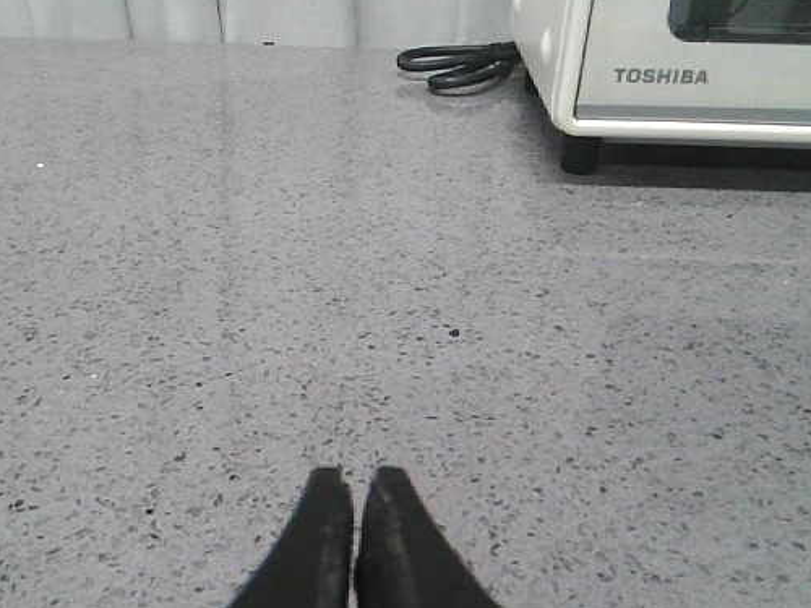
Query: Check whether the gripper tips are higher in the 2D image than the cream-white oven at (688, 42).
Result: no
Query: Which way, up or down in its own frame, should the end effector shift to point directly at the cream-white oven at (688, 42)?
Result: up
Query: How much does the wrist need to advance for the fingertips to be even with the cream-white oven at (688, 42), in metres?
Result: 0.265 m
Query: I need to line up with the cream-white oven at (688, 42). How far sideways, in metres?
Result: 0.146 m to the right
